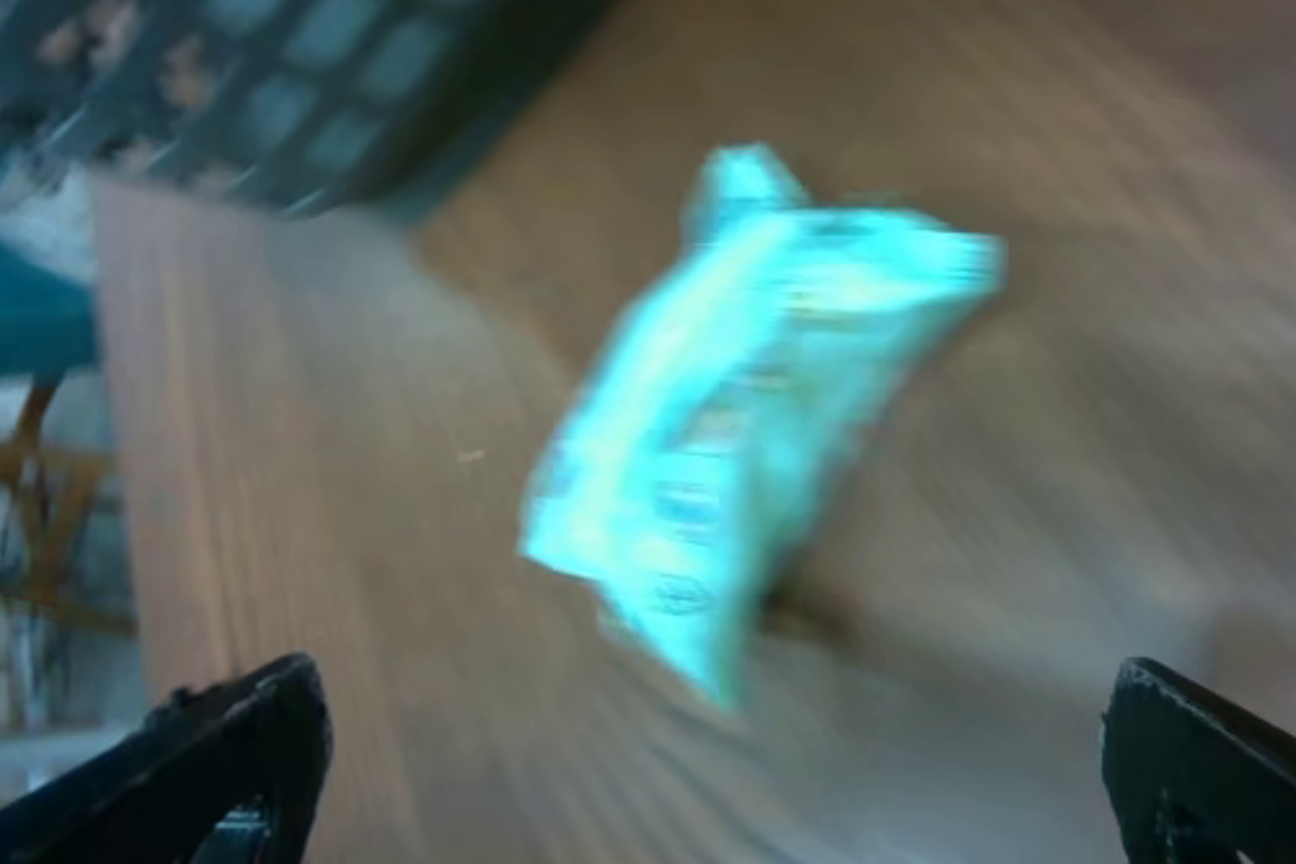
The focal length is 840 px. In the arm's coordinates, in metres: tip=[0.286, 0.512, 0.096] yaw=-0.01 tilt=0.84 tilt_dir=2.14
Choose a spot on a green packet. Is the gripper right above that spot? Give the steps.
Green packet: at (761, 350)
Spot straight below the gripper: (961, 655)
Gap right in the picture ≈ -0.023 m
Gap up in the picture ≈ 0.060 m
Picture right, in the arm's axes = (cos(yaw), sin(yaw)) = (cos(-0.01), sin(-0.01)) = (1.000, -0.010)
Picture up, in the arm's axes = (-sin(yaw), cos(yaw)) = (0.010, 1.000)
Move = gap right × picture right + gap up × picture up = -0.023 × (1.000, -0.010) + 0.060 × (0.010, 1.000) = (-0.022, 0.060) m
Target = tip + move = (0.286, 0.512) + (-0.022, 0.060) = (0.264, 0.572) m
Distance to move = √((-0.022)² + 0.060²) = 0.064 m
Lined up (within 0.02 m)? 0.064 ≥ 0.02, so no
